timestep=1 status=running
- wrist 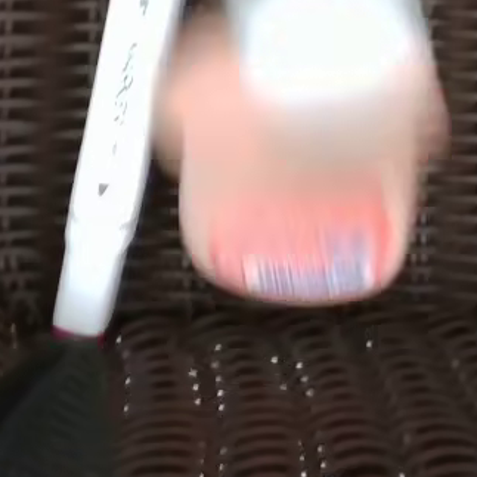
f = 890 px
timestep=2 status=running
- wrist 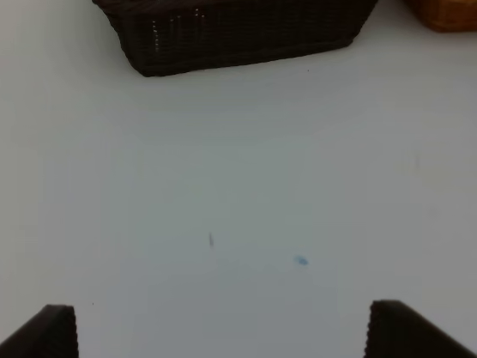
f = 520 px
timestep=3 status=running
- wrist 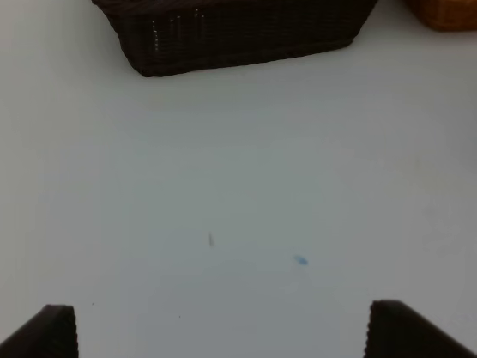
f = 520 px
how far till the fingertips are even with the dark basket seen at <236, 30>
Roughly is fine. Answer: 16 inches.
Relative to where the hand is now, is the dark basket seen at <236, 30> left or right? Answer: Right.
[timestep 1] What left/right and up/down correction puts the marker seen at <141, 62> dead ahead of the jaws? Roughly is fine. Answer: Left: 2 inches / up: 0 inches.
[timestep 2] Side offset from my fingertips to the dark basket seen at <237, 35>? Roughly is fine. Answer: Right: 1 inch.
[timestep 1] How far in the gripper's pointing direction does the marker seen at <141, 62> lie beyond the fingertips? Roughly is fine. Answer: 4 inches.
